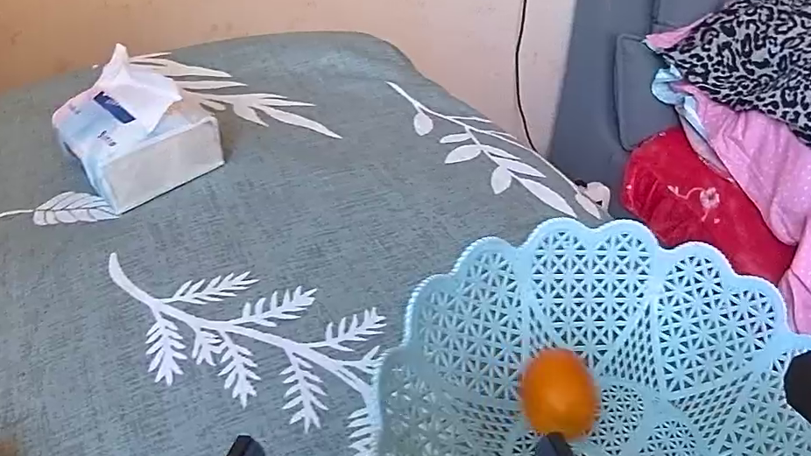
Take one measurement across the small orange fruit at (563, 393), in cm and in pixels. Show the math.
Actual size ≈ 3.5 cm
Edges: (518, 393), (598, 393)
Size in pixels = 598 − 518 = 80 px
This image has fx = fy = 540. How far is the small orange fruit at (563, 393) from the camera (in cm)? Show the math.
Distance = focal length × actual size / size in pixels = 540 × 3.5 / 80 = 23.6 cm
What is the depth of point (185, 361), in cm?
24.9
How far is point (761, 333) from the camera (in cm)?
22.5
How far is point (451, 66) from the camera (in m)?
1.308
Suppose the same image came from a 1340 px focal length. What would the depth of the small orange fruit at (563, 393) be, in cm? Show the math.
Distance = focal length × actual size / size in pixels = 1340 × 3.5 / 80 = 58.6 cm
